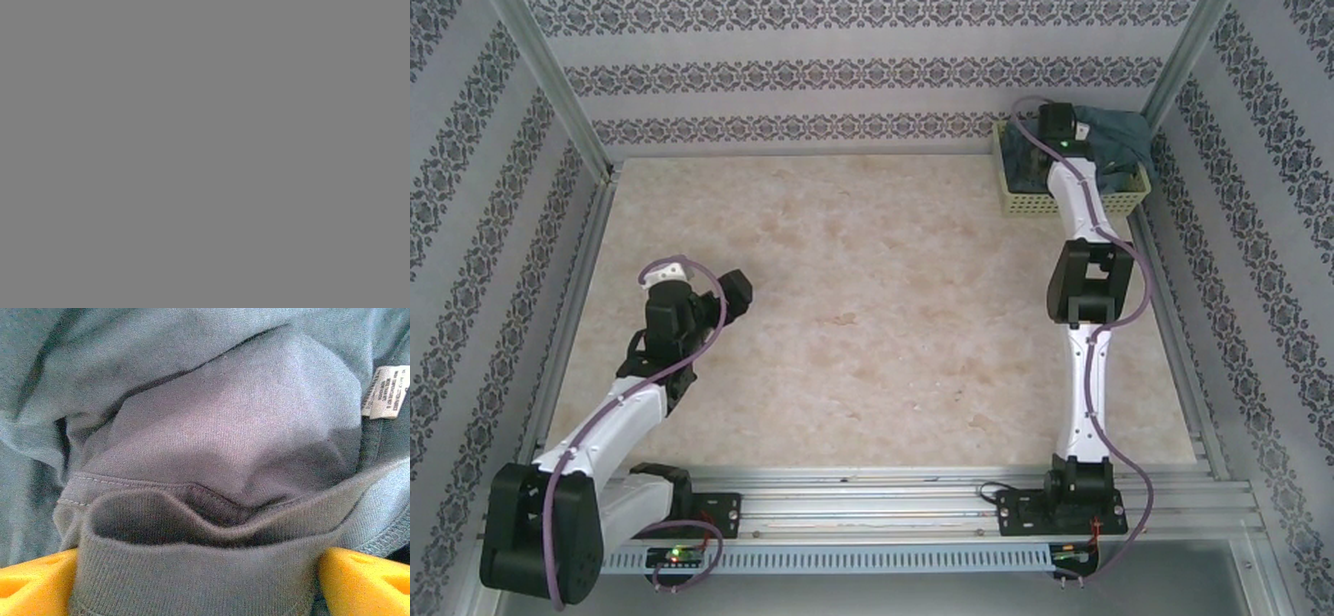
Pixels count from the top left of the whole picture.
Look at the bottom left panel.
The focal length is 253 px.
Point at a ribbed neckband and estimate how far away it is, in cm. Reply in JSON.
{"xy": [193, 571], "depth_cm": 7.0}
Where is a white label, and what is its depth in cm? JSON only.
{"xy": [388, 391], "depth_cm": 11.2}
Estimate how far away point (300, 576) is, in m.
0.082
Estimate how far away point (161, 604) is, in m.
0.069
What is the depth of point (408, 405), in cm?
10.5
